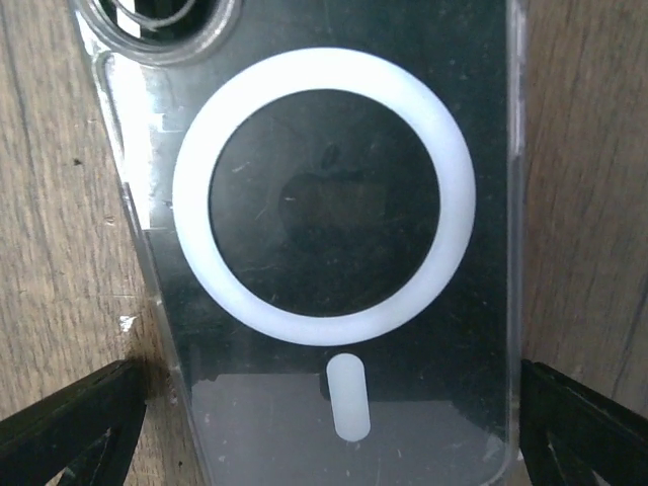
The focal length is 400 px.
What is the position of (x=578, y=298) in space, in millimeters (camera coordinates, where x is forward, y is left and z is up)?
(91, -60, -13)

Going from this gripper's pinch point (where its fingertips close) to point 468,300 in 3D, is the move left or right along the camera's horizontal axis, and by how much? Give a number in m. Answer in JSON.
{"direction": "right", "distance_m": 0.029}

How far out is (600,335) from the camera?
94mm

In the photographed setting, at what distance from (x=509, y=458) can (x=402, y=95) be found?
3.44 inches

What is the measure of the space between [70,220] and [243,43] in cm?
5.4

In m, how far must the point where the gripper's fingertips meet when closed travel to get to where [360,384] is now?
0.011

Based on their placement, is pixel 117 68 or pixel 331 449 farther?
pixel 331 449

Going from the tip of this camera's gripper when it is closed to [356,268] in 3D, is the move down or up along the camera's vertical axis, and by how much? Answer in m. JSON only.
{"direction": "up", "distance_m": 0.029}

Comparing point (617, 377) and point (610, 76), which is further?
point (617, 377)

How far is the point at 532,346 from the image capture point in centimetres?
9.5

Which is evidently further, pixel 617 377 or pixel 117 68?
pixel 617 377

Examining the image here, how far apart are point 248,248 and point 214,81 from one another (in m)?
0.032

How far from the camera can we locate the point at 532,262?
0.290 feet

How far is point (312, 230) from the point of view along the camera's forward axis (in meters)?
0.078

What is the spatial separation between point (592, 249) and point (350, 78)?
0.216ft

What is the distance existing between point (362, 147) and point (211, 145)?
0.093ft

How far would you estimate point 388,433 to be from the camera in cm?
9.2

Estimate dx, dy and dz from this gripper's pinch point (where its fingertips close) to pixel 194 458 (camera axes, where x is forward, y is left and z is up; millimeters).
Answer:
(9, 35, -23)

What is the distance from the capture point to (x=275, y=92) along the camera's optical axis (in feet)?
0.231

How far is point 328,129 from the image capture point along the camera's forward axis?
72 millimetres

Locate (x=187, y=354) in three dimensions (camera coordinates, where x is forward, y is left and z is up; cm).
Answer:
(8.7, 3.0, -2.5)

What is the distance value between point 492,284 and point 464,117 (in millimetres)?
34

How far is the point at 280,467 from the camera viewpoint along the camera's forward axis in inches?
3.76

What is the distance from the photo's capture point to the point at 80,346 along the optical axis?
0.309 ft

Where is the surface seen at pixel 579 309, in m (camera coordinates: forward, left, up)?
(0.092, -0.060, -0.016)
